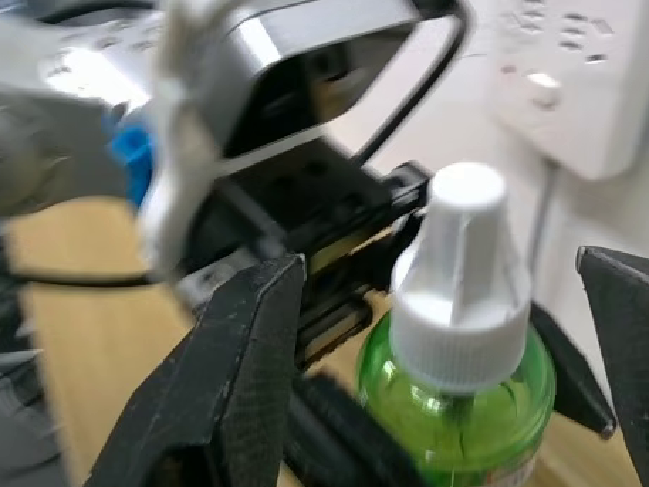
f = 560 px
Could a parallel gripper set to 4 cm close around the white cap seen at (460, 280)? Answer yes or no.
yes

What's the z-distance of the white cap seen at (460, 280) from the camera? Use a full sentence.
The estimated depth of the white cap seen at (460, 280) from the camera is 10.9 cm.

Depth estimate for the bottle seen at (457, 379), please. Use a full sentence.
Measured from the camera, the bottle seen at (457, 379) is 12.0 cm away.

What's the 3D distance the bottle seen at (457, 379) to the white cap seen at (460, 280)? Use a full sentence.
The direct distance between the bottle seen at (457, 379) and the white cap seen at (460, 280) works out to 2.6 cm.

